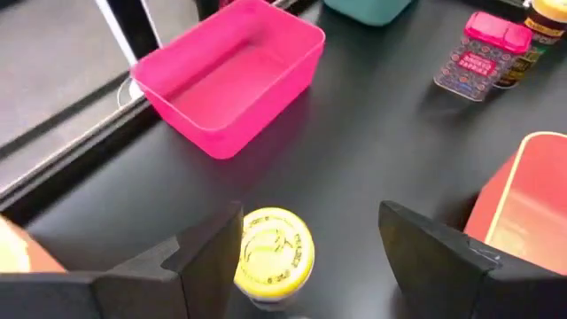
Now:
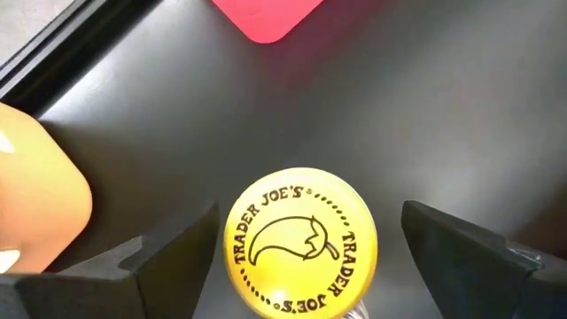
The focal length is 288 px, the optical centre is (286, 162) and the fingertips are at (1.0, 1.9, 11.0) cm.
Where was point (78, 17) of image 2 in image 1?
[77, 151]
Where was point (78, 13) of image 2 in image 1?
[77, 149]
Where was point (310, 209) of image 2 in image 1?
[275, 225]
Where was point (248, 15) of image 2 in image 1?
[208, 142]
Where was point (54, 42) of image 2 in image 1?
[54, 169]
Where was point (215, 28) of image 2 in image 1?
[183, 154]
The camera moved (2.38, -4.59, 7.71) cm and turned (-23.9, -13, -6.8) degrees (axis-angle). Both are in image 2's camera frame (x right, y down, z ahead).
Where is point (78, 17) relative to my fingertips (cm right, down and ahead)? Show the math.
In image 1: (77, 151)
Lens distortion: small
With the camera's turn undone = (77, 151) rotated by (23.9, 13, 6.8) degrees = (156, 9)
Shift in x = 156 - 78 = 78 px
Pixels from centre = 156 - 286 = -130 px
Depth = (focal length × move right - pixels from centre × move ahead) / shift = (288 × 2.38 - (-130) × 7.71) / 78 = (685.44 - (-1002.3)) / 78 = 1687.74 / 78 = 21.6 cm
Right of the camera ≈ -15.8 cm
Down from the camera ≈ -11.1 cm
Offset = (right, down, depth) - fingertips = (-15.8, -11.1, 21.6) - (1.0, 1.9, 11.0) = (-16.8, -13.0, 10.6) cm
Would closing now pinch that exact spot? no
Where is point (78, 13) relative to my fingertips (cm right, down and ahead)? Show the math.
In image 1: (77, 149)
Lens distortion: small
With the camera's turn undone = (77, 149) rotated by (23.9, 13, 6.8) degrees = (156, 7)
Shift in x = 156 - 78 = 78 px
Pixels from centre = 156 - 286 = -130 px
Depth = (focal length × move right - pixels from centre × move ahead) / shift = (288 × 2.38 - (-130) × 7.71) / 78 = (685.44 - (-1002.3)) / 78 = 1687.74 / 78 = 21.6 cm
Right of the camera ≈ -15.8 cm
Down from the camera ≈ -11.4 cm
Offset = (right, down, depth) - fingertips = (-15.8, -11.4, 21.6) - (1.0, 1.9, 11.0) = (-16.8, -13.3, 10.6) cm
Would closing now pinch that exact spot? no
